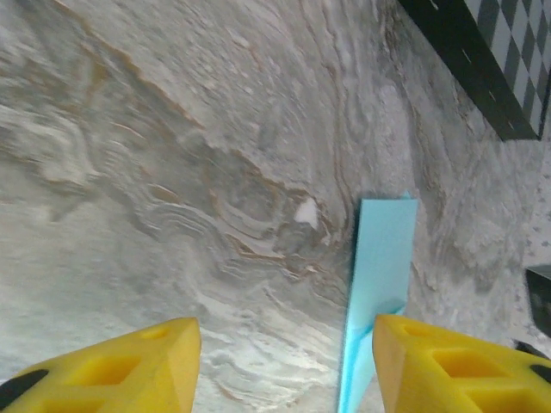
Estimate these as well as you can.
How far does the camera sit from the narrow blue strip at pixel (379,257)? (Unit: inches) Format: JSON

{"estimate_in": 10.9}

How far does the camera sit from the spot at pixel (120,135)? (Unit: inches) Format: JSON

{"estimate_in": 5.3}

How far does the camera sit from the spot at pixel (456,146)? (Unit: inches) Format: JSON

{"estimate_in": 14.1}

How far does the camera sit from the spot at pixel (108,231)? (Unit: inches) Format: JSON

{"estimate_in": 5.3}

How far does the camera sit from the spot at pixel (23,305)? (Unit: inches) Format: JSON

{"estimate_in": 4.7}

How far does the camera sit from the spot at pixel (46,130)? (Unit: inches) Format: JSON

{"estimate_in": 4.6}

